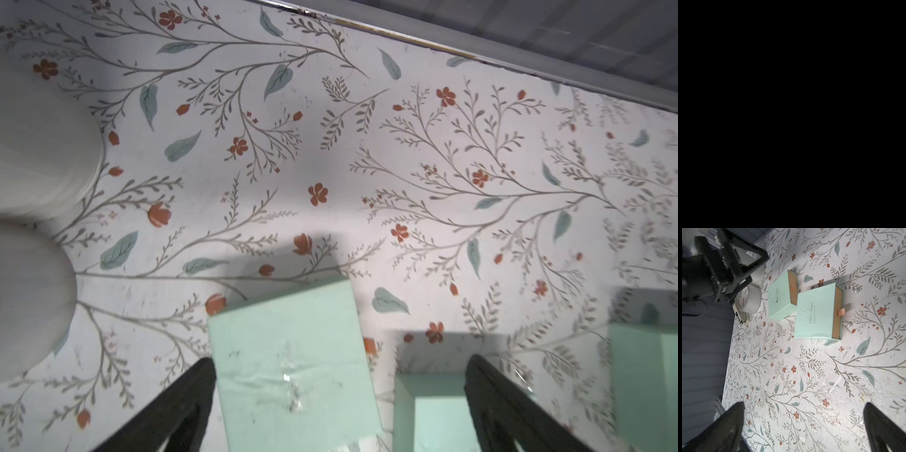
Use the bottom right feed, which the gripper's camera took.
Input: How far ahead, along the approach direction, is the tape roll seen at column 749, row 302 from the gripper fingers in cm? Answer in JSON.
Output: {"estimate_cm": 37.2}
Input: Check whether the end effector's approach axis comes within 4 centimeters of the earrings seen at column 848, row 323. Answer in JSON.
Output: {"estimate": false}
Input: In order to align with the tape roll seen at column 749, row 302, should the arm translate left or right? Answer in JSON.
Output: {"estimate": "left"}
